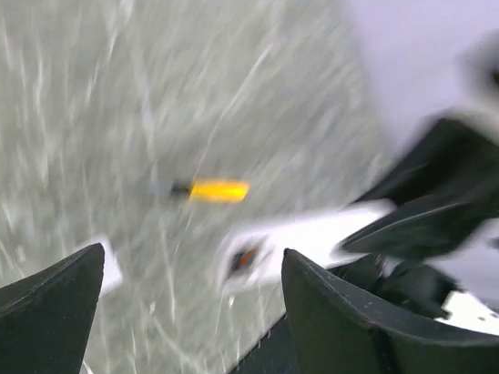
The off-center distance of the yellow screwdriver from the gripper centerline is three millimetres right.
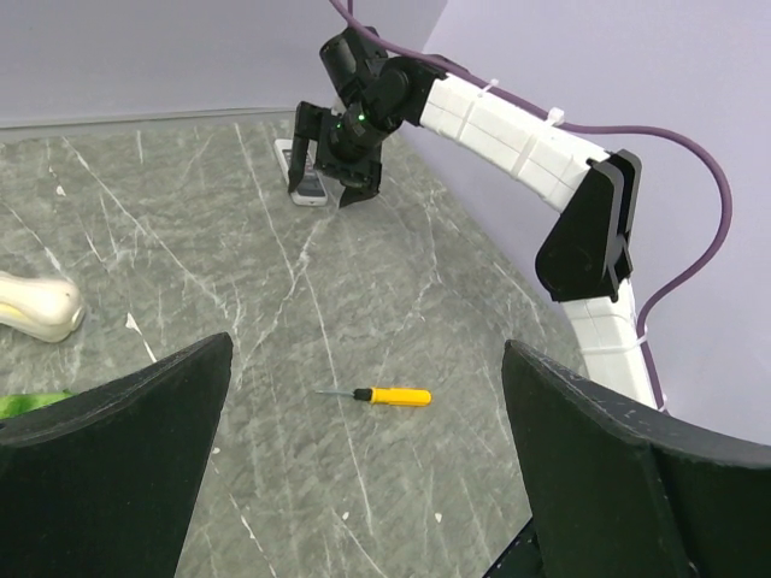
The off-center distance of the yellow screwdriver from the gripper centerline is sixteen millimetres right.
